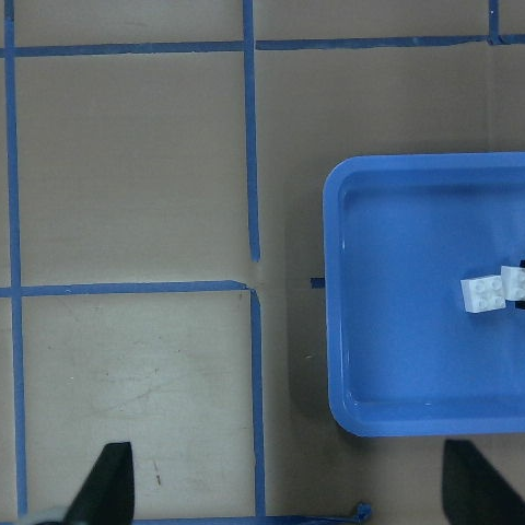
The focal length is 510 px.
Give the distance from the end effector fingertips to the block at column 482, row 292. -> I'd put it at 39.0 centimetres.
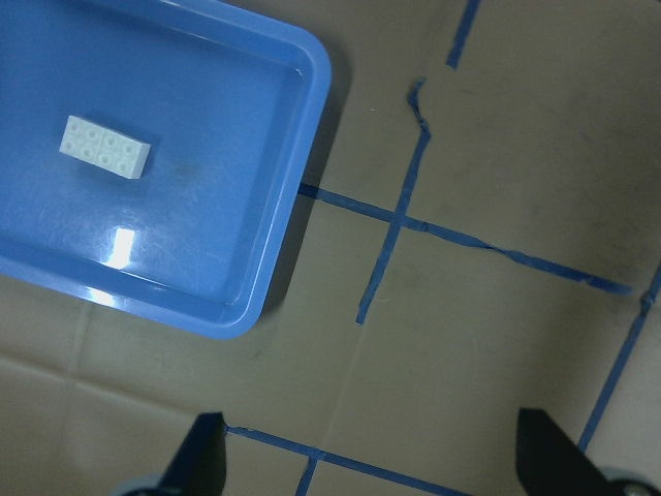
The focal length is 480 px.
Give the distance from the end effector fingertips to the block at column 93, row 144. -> I'd put it at 35.1 centimetres.
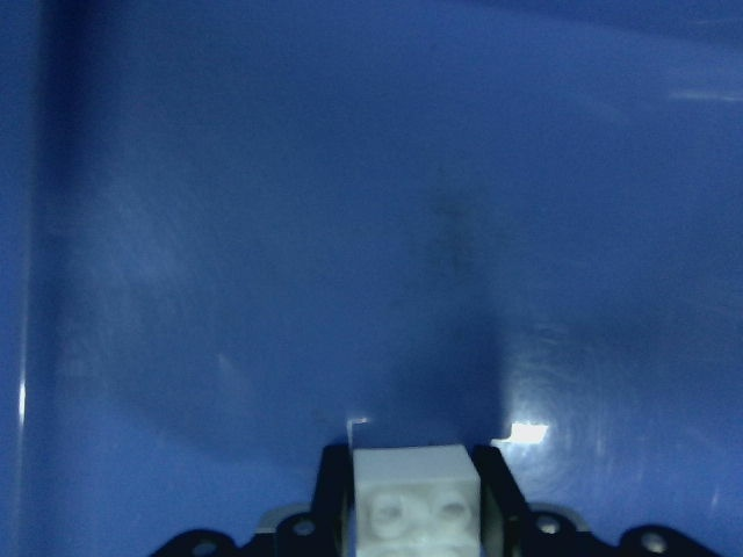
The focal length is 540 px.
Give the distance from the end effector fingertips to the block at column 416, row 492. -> I'd put it at 2.5 centimetres.
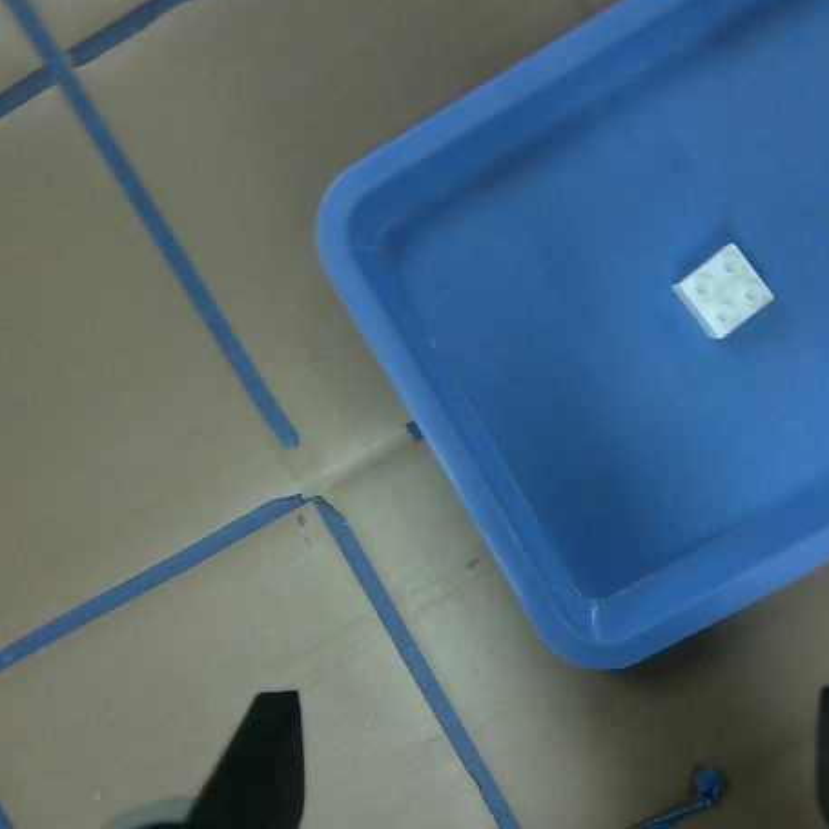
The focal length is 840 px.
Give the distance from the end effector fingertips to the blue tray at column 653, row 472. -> I'd put it at 27.3 centimetres.
